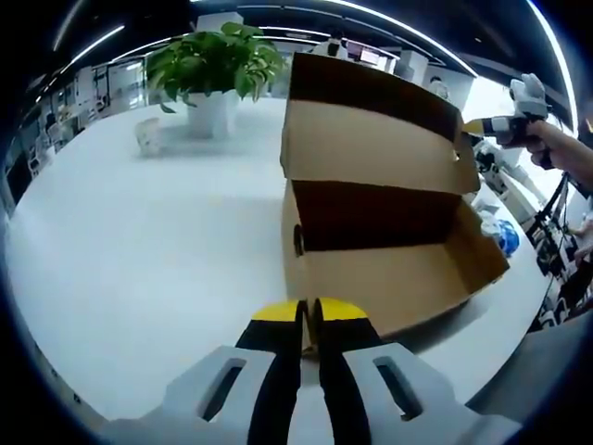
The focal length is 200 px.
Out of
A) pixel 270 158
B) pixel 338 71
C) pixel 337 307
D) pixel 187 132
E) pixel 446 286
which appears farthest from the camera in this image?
pixel 187 132

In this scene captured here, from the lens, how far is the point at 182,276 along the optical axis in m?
0.188

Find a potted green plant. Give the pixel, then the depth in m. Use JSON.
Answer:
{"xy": [213, 69], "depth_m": 0.298}

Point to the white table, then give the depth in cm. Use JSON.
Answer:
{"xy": [139, 260], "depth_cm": 18.4}

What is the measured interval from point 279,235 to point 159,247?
167mm

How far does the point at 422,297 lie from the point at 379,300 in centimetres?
6.8

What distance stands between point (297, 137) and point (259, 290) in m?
0.171

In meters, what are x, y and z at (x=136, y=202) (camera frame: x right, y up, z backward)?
(-0.296, 0.023, -0.250)

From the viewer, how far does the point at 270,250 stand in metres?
0.239

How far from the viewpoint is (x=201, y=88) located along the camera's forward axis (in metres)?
0.320

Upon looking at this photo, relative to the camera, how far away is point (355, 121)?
218 millimetres

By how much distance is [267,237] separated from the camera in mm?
252

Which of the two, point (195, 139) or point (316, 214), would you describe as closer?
point (316, 214)

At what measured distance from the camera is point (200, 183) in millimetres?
310

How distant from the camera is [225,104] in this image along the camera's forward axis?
15.61 inches

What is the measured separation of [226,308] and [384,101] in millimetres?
314

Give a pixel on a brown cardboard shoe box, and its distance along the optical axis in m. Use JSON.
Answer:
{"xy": [389, 278], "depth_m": 0.219}

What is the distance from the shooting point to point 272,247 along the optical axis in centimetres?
24.3

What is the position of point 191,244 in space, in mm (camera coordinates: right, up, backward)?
(-146, -37, -221)

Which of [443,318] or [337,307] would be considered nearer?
[337,307]
